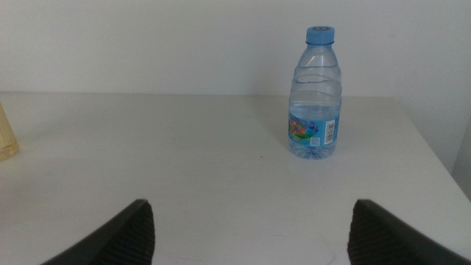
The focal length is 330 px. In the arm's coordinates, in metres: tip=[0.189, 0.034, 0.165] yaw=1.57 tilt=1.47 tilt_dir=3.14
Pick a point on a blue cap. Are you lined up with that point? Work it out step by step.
Blue cap: at (319, 35)
Going straight down, the gripper lands: below the image
Error right in the image ≈ 0.089 m
Error up in the image ≈ 0.292 m
Image right, in the arm's axes = (cos(yaw), sin(yaw)) = (cos(1.57), sin(1.57)) = (0.001, 1.000)
Image up, in the arm's axes = (-sin(yaw), cos(yaw)) = (-1.000, 0.001)
Move = error right · image right + error up · image up = 0.089 · (0.001, 1.000) + 0.292 · (-1.000, 0.001) = (-0.292, 0.089) m
Goal = tip + move = (0.189, 0.034) + (-0.292, 0.089) = (-0.103, 0.123) m
Distance to move = √((-0.292)² + 0.089²) = 0.305 m
Lined up (within 0.02 m)? 0.305 ≥ 0.02, so no
